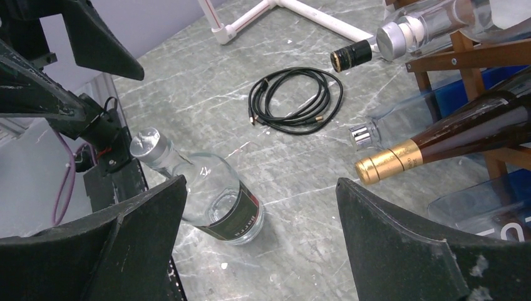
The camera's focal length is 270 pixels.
What lateral direction in this image must the rack @ (x=467, y=56) travel to become aligned with the gripper?
[1] left
[2] right
1
Compared to the wine bottle @ (x=489, y=125), is the rack @ (x=467, y=56) down or up on screen?
[1] down
[2] up
2
which way should the wine bottle @ (x=489, y=125) move sideways to be horizontally centered in the image? select one please.
[1] left
[2] right
1
Will the fingertips go beyond the rack @ (x=467, y=56) if the gripper is pushed forward 8.3 centimetres?
[1] No
[2] Yes
1
